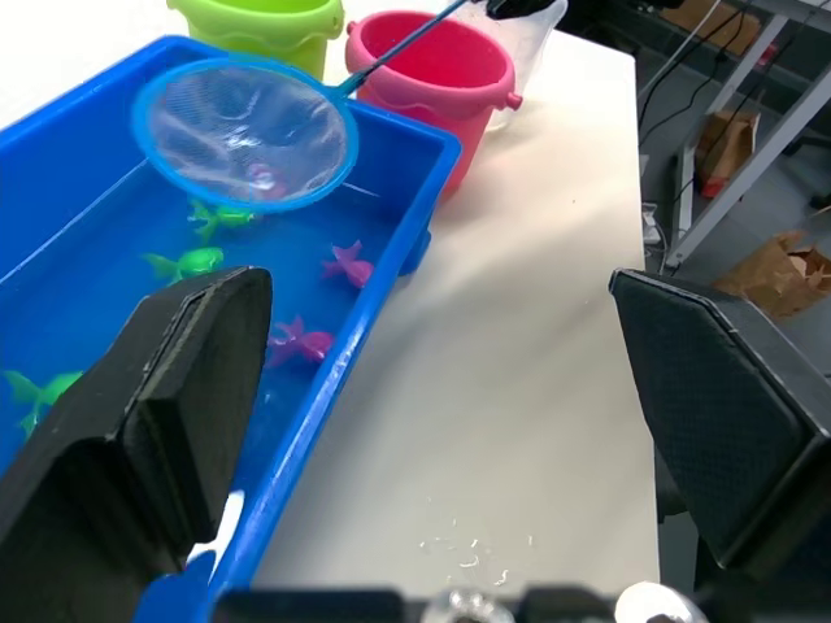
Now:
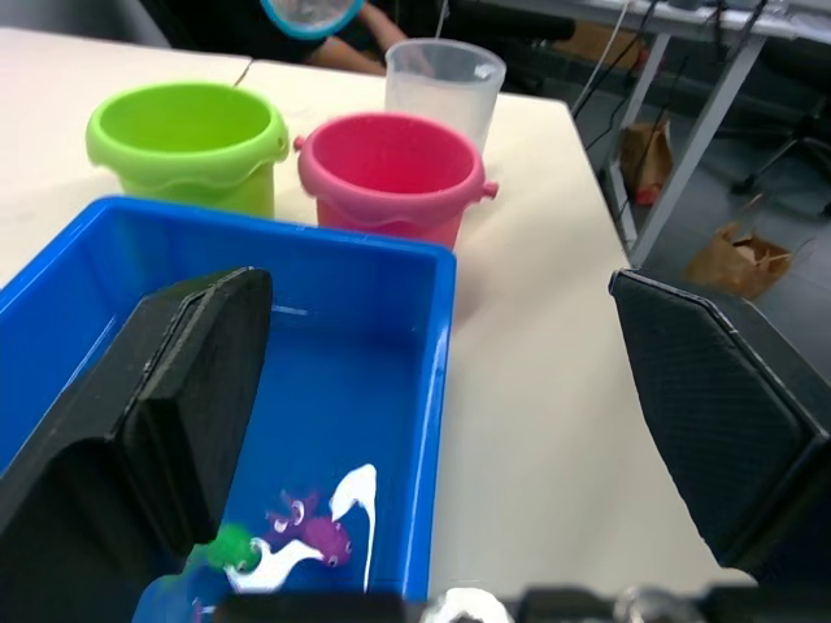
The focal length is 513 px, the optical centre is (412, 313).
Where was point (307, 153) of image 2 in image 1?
[355, 34]
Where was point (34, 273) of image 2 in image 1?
[102, 80]
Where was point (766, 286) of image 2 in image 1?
[811, 301]
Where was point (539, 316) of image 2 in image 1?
[538, 235]
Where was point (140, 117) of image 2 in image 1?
out of view
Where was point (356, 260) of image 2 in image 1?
[375, 134]
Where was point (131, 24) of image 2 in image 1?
out of view
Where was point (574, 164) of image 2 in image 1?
[622, 115]
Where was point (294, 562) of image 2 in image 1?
hidden
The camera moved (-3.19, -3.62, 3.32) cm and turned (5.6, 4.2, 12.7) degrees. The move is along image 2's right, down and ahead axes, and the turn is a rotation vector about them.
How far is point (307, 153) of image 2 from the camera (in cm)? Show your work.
In image 1: (355, 34)
Lens distortion: small
With the camera's turn undone = (355, 34) rotated by (-5.6, -4.2, -12.7) degrees = (267, 114)
Disparity in x = 267 − 307 = -40 px
Pixels from centre = 267 − 412 = -145 px
Depth = (focal length × move right − pixels from centre × move ahead) / disparity = (513 × (-3.19) − (-145) × 3.32) / (-40) = (-1636.47 − (-481.4)) / (-40) = -1155.07 / (-40) = 28.9 cm
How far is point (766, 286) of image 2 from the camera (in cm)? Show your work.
In image 1: (811, 301)
Lens distortion: too large to triangulate
Depth ≈ 128.8 cm
